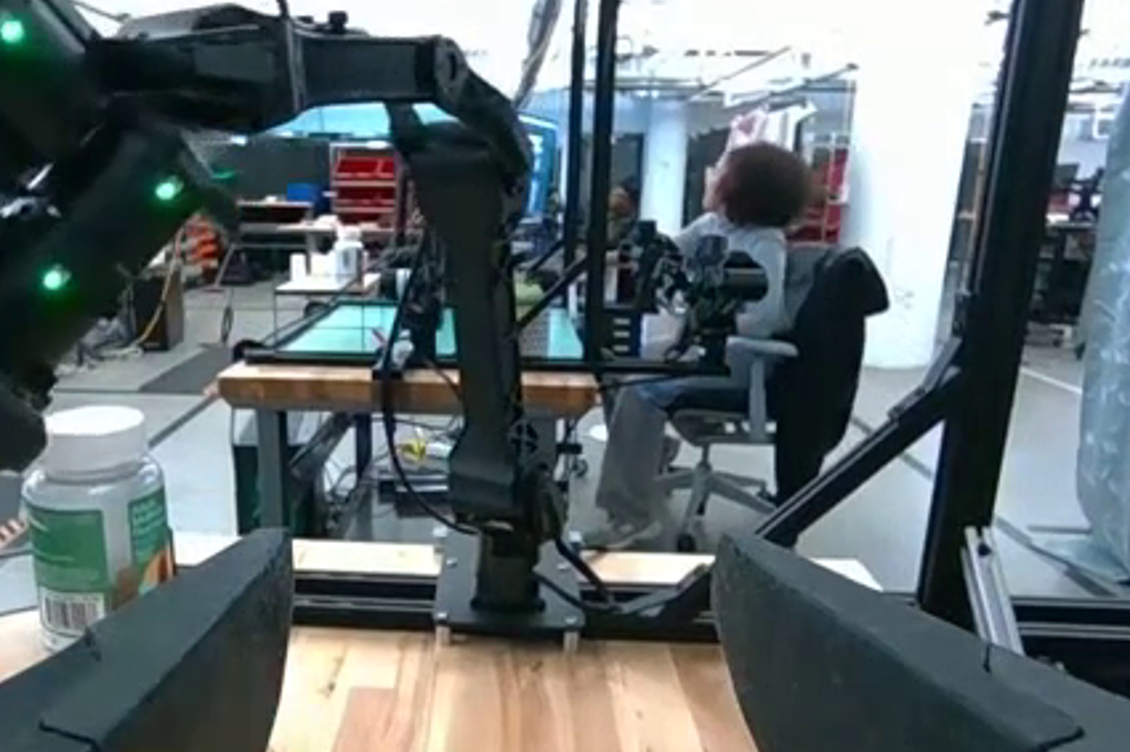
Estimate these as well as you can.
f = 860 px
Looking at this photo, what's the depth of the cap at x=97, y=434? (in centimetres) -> 37.9 centimetres
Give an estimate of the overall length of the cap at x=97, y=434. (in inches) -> 1.7 inches
